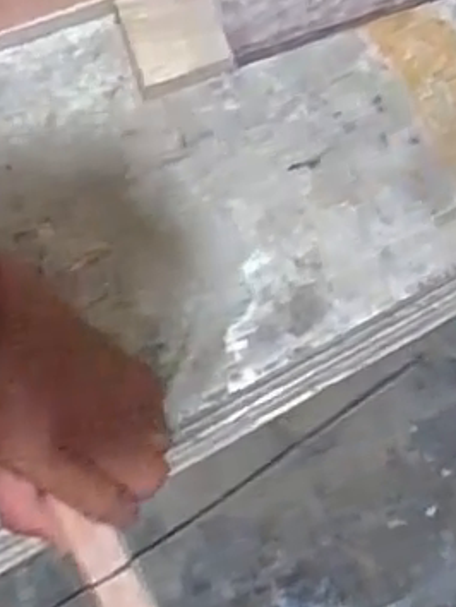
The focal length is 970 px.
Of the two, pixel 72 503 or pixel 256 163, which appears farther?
pixel 256 163

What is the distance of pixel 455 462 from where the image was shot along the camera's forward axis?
119.7 centimetres

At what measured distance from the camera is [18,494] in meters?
0.414

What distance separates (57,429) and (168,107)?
163 millimetres

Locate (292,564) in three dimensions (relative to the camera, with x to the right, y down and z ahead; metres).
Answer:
(0.078, 0.304, 1.199)

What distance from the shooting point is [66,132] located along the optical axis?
0.470 metres

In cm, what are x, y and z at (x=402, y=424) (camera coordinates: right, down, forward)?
(21.2, 14.4, 119.9)

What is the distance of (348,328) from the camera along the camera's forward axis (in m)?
0.447

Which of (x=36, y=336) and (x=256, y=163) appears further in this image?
(x=256, y=163)

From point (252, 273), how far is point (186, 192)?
0.166 ft

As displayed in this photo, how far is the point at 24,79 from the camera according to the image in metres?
0.475

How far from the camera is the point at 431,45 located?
1.527 feet

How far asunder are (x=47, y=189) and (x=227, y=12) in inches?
4.78

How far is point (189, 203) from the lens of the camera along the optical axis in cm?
46.1

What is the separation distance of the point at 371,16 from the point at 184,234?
0.142 metres

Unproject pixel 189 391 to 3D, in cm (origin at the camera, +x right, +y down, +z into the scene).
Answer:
(-1.7, 3.8, 44.3)

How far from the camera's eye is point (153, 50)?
1.513ft

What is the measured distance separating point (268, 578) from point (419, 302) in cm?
81.1

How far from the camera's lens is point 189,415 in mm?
442

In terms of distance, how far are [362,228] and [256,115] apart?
77 millimetres
